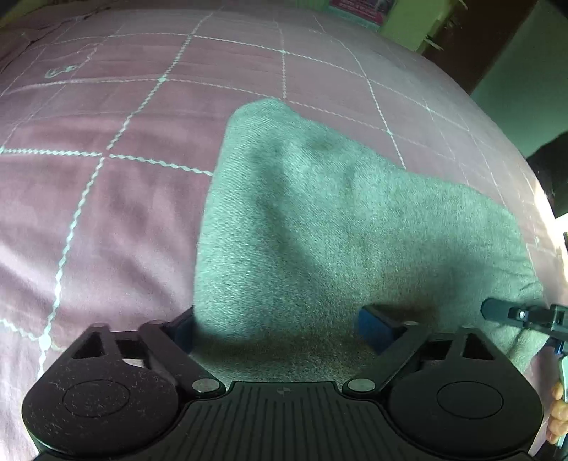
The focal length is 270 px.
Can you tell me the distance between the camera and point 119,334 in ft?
0.274

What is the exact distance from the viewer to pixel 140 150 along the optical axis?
172 mm

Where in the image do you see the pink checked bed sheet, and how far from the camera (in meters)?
(107, 212), 0.148 meters

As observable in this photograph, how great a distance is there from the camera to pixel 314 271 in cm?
14.9

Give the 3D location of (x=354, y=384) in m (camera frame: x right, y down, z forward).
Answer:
(0.018, 0.036, 0.063)

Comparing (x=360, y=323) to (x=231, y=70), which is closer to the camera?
(x=360, y=323)

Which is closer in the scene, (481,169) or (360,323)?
(360,323)

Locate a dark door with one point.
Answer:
(479, 41)

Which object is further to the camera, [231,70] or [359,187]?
[231,70]

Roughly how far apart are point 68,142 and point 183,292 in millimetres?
169

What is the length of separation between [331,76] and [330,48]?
157 millimetres

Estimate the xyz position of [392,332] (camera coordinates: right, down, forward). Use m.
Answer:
(0.044, 0.035, 0.101)

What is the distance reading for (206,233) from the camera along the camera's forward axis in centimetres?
14.1

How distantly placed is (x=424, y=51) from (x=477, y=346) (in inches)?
113.97

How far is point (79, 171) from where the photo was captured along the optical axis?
148mm

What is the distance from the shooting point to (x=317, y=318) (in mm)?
138

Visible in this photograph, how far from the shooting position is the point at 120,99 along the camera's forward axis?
20.0cm

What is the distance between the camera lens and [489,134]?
0.523 m

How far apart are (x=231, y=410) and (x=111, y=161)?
0.623 feet
